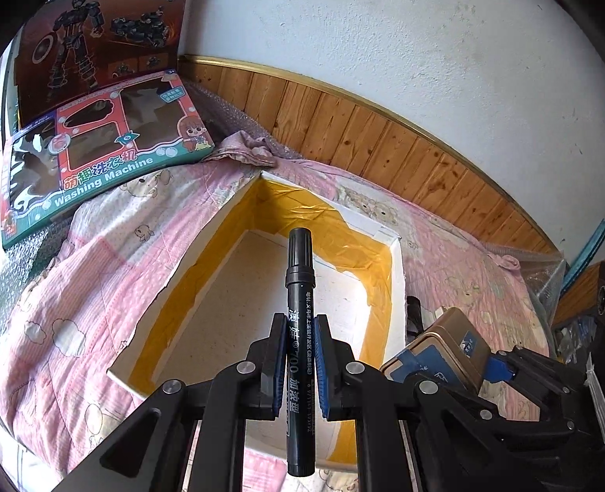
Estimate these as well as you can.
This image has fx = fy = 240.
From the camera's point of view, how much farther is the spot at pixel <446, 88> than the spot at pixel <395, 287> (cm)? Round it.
16
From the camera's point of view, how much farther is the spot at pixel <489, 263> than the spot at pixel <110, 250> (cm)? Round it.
40
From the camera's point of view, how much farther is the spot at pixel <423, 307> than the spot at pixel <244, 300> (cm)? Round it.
10
